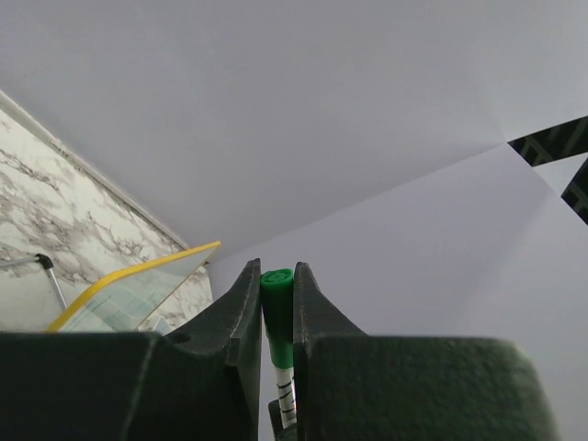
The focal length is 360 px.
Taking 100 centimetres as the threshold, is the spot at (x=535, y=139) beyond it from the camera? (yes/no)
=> yes
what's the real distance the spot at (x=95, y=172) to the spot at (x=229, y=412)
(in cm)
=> Somewhere around 72.2 centimetres.
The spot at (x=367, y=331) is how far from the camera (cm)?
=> About 86.9 centimetres.
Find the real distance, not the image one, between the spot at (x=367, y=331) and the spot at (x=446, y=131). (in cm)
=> My estimate is 52.5 centimetres.
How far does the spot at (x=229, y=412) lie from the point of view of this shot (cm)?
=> Roughly 6.5 centimetres.
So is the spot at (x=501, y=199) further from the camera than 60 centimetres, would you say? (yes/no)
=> yes
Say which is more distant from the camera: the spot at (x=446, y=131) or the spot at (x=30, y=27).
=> The spot at (x=446, y=131) is further.
